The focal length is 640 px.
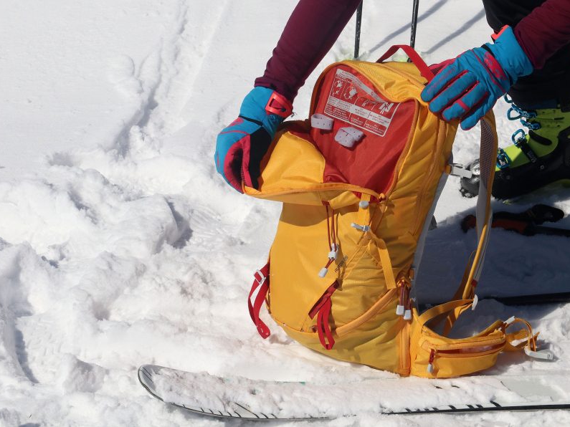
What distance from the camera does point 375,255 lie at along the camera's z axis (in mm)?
1676

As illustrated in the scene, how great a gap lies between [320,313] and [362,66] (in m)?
0.69

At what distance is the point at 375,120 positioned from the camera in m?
1.64

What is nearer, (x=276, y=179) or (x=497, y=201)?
(x=276, y=179)

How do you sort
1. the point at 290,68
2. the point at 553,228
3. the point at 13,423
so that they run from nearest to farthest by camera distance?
the point at 13,423 < the point at 290,68 < the point at 553,228

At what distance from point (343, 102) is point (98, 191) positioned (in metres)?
1.26

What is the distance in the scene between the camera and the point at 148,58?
3689 mm

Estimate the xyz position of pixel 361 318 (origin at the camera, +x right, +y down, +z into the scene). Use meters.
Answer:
(0.20, 0.28, 1.72)

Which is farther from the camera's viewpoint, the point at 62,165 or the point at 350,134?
the point at 62,165

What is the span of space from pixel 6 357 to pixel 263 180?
91cm

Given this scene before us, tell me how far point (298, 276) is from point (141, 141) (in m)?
1.54

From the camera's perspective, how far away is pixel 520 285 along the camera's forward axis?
2219 millimetres

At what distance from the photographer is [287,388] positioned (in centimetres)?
171

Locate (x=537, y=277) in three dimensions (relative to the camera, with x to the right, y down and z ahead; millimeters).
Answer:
(885, 225, 2255)

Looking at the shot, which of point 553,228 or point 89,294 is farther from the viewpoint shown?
point 553,228

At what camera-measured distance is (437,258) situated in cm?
233

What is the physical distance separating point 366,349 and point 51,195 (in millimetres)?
1434

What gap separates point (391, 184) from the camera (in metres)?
1.60

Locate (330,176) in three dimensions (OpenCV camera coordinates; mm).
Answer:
(113, -92, 1592)

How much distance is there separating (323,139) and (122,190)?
47.2 inches

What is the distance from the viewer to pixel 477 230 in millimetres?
1859

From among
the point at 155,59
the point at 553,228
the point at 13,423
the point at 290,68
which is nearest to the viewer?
the point at 13,423

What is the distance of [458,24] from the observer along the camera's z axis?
393 cm
